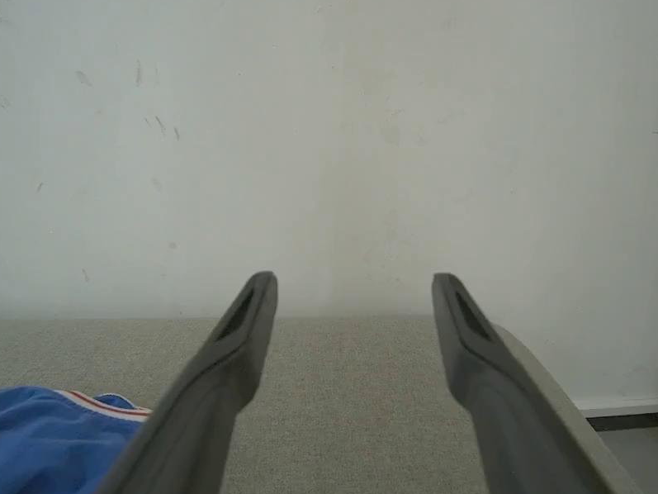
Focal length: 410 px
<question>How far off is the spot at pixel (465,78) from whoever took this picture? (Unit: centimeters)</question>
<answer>Estimated at 47.8 centimeters.</answer>
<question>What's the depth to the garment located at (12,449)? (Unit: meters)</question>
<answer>The depth is 0.224 meters.</answer>
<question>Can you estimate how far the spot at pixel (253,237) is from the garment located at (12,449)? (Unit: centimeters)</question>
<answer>Straight line: 37.1 centimeters.</answer>
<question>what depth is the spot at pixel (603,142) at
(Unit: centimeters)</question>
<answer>The spot at pixel (603,142) sits about 51.7 centimeters away.</answer>
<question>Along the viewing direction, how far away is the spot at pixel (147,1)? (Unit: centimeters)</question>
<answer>44.0 centimeters from the camera.</answer>
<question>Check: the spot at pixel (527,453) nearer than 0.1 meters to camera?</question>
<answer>Yep.</answer>
